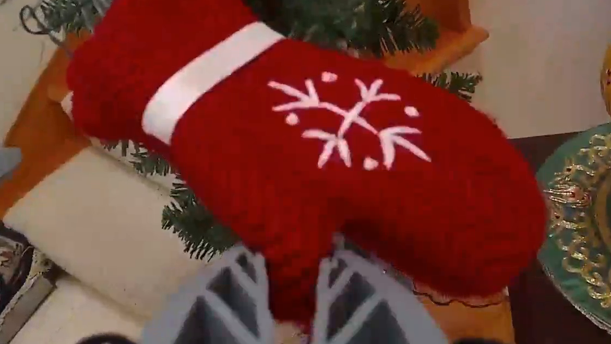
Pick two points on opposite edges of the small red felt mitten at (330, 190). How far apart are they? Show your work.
Real size ≈ 12.2 cm
Endpoints: (69, 65), (516, 279)
Size in pixels = √((516 − 69)² + (279 − 65)²) = 496 px
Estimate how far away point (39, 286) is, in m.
1.477
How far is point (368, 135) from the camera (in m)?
0.112
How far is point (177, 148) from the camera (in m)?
0.121
